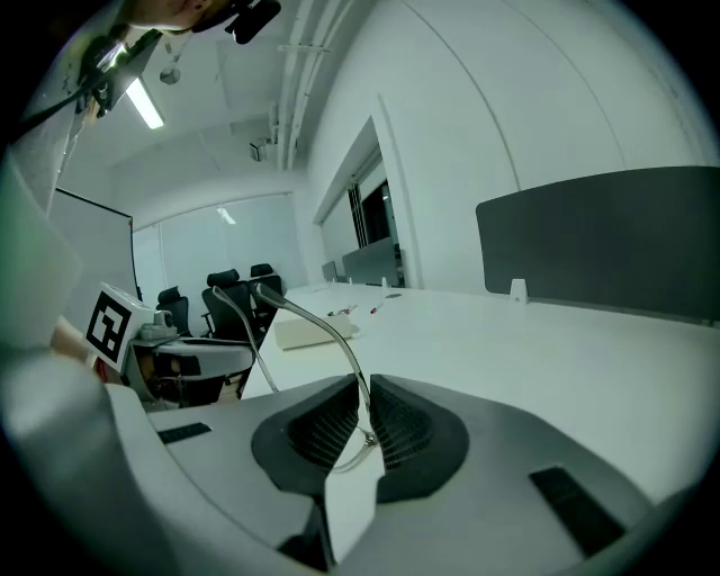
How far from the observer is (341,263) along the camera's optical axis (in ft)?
7.603

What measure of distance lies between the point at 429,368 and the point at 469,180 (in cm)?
61.8

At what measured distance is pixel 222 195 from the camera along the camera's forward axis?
2126 mm

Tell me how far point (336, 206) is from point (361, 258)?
1290mm

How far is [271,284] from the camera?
8.212ft

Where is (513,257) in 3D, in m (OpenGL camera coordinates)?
(0.367, 0.078, -0.328)

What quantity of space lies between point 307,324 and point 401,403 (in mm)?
311

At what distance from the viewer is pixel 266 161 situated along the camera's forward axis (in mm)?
2364

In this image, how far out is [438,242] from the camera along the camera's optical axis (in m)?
0.670

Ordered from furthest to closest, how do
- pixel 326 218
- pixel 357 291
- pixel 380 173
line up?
pixel 326 218 → pixel 380 173 → pixel 357 291

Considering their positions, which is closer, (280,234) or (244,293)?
(244,293)

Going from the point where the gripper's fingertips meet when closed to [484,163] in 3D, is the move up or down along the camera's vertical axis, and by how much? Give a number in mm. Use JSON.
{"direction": "up", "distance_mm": 462}

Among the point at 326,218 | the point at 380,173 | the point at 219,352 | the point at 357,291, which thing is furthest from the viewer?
the point at 326,218

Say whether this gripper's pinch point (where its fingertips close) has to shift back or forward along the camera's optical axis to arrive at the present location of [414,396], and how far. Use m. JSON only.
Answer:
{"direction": "back", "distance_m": 0.034}

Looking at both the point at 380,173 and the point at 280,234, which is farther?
the point at 280,234

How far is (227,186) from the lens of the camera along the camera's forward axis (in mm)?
2146

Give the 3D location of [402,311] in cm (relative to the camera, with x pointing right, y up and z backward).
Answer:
(11.7, -6.4, -48.6)

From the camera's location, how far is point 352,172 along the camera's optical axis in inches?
56.36

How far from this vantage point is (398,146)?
70.2cm

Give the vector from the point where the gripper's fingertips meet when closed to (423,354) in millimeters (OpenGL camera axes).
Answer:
(104, -51, -143)

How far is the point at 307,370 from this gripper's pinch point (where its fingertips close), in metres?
0.199

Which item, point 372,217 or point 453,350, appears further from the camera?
point 372,217

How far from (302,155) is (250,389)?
12.049 feet

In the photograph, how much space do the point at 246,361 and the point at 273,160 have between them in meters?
3.600

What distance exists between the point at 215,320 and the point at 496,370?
2276 mm

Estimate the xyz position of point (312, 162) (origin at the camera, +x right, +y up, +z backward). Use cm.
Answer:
(-76.7, 195.0, -220.6)

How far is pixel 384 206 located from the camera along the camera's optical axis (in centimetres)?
135.1
